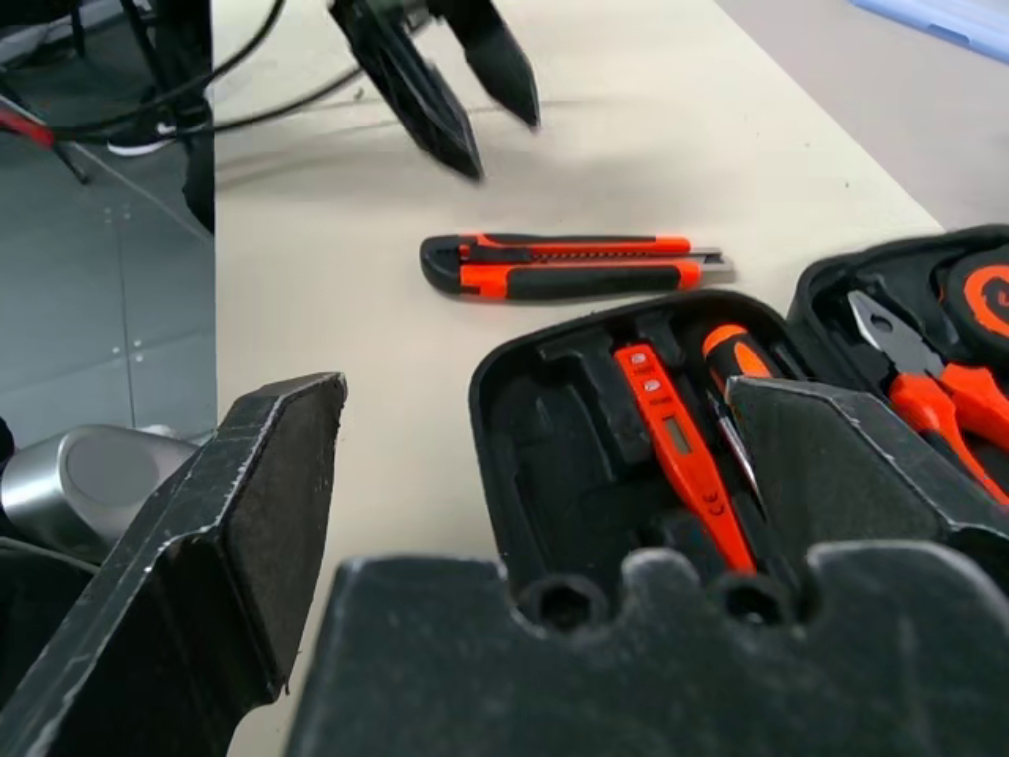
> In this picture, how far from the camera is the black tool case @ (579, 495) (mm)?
240 millimetres
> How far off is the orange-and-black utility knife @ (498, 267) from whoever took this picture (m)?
0.301 metres
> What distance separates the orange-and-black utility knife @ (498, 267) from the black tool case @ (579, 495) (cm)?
12.0 centimetres
